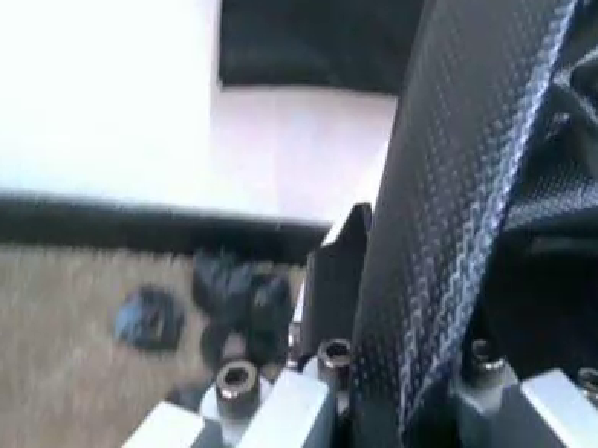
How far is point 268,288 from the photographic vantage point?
53.9 centimetres

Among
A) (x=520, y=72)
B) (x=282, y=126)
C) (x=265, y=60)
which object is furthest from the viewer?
(x=282, y=126)

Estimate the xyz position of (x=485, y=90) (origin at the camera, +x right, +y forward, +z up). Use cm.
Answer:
(3.2, 8.3, 1.7)

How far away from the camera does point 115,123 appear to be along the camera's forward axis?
413 millimetres

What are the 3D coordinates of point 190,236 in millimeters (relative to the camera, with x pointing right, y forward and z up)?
(-109, 513, -9)

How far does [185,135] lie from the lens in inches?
17.01

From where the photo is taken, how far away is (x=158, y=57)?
378mm

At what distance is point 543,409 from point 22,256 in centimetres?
50.5

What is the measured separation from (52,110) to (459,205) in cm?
38.6

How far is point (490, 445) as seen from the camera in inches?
3.48

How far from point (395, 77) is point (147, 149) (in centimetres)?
21.6

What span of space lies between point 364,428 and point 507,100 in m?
0.050

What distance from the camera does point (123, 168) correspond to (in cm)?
44.8

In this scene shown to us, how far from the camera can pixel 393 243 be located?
0.294 feet

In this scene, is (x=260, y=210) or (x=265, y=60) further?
(x=260, y=210)

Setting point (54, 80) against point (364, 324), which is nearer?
point (364, 324)

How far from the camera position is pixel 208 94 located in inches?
16.10

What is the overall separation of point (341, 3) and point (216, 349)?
283mm

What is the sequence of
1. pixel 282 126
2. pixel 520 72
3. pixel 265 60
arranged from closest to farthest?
pixel 520 72, pixel 265 60, pixel 282 126

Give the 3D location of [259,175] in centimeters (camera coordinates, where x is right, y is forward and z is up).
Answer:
(-3.6, 47.4, 3.5)

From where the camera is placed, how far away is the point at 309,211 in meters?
0.514

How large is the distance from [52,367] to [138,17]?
24.2 cm

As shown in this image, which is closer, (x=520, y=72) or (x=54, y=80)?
(x=520, y=72)
